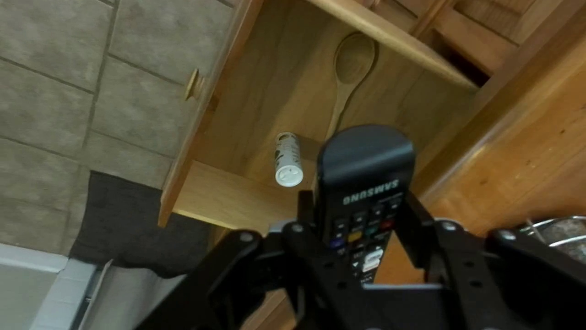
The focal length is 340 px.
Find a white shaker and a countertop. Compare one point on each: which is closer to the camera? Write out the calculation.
White shaker: pixel (288, 156), depth: about 50.1 cm
Countertop: pixel (526, 183), depth: about 31.3 cm
Compare the depths: 31.3 < 50.1
Answer: countertop
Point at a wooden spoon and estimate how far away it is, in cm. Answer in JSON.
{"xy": [355, 60], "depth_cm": 48.1}
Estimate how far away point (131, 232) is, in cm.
156.0
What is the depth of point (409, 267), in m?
0.383
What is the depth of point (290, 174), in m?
0.493
